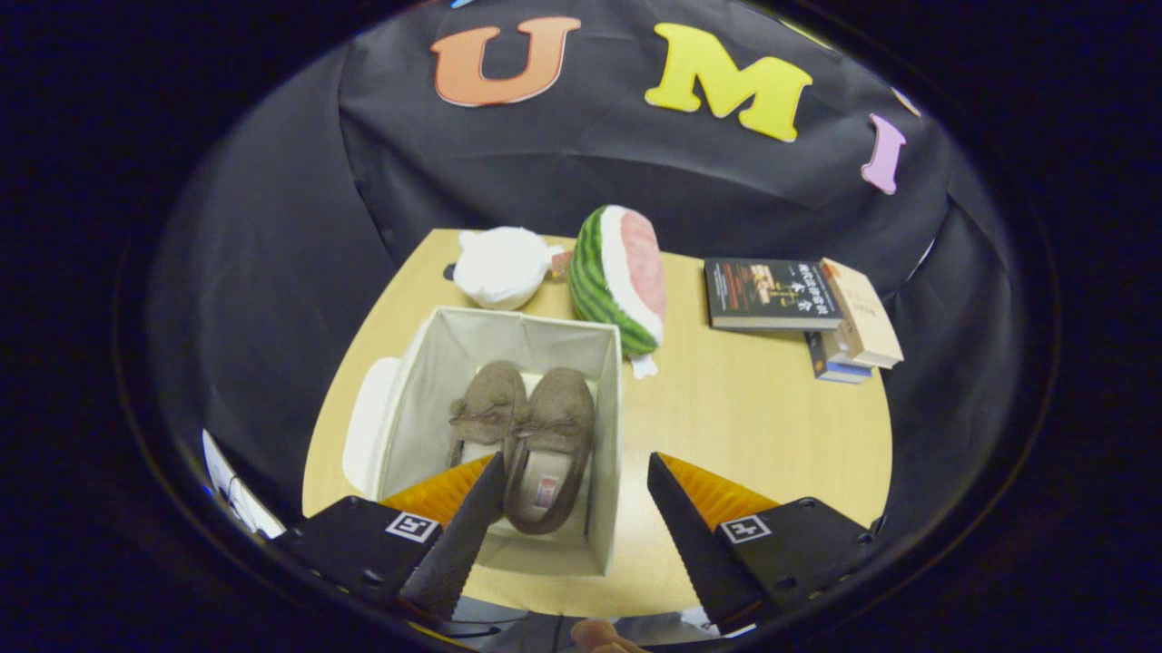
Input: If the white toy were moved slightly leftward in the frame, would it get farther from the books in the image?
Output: Yes.
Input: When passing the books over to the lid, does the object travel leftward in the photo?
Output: Yes.
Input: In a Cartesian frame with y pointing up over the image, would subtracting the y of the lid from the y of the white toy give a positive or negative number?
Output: Positive.
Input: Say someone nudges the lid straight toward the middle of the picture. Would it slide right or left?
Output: Right.
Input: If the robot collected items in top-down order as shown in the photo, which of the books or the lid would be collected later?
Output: The lid.
